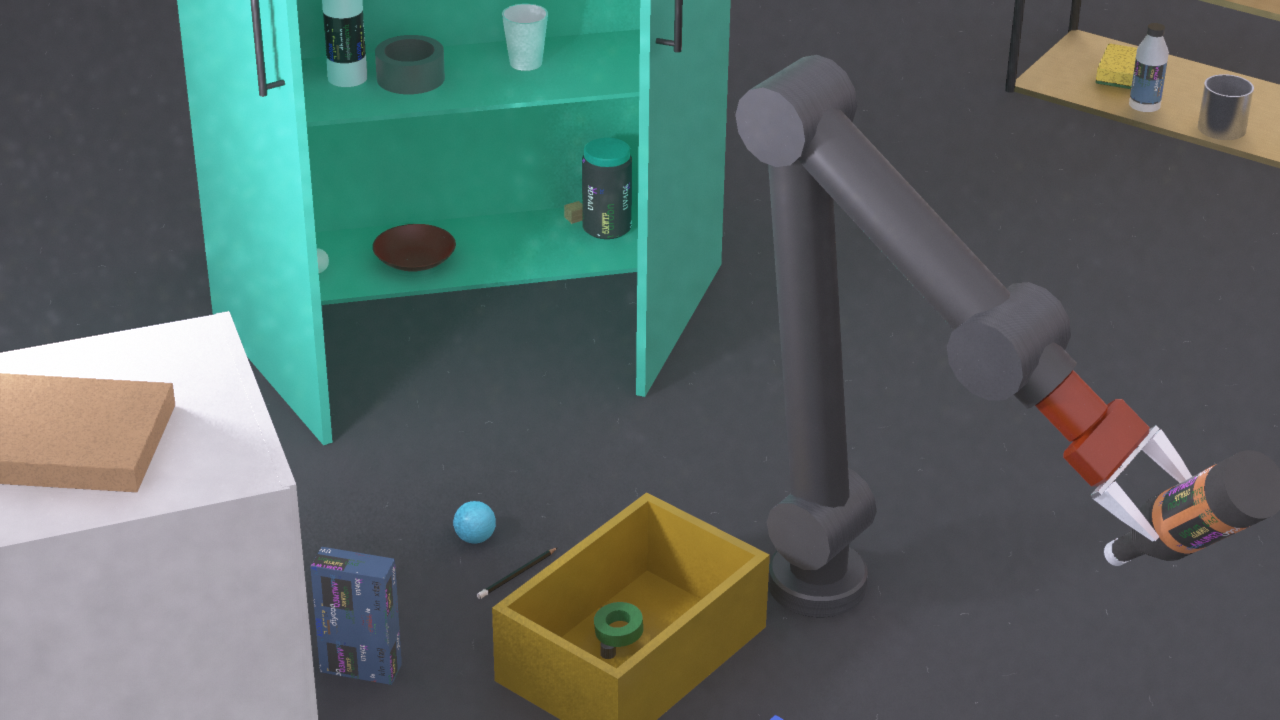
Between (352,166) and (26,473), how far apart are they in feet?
5.161

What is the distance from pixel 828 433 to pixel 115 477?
100.3cm

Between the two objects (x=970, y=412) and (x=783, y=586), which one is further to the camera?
(x=970, y=412)

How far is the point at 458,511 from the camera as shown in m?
3.093

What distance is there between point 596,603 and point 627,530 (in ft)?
0.340

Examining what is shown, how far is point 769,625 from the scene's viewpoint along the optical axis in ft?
9.776

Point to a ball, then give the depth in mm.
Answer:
(474, 522), 3076 mm

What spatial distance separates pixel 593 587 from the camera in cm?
297.0

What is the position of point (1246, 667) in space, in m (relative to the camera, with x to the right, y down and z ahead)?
(0.769, 0.390, 2.922)

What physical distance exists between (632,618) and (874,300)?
2.947 feet

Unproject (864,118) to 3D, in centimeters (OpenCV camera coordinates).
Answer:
(40.0, -43.1, 411.3)

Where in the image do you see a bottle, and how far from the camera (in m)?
(1204, 509), 2.497 m

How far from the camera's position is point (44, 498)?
218.8 cm

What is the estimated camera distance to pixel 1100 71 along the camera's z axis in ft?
13.746

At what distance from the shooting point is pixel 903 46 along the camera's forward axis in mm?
4349

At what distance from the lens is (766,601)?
9.682 feet

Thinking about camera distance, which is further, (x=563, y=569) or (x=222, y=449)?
(x=563, y=569)

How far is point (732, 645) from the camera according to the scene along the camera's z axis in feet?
9.584
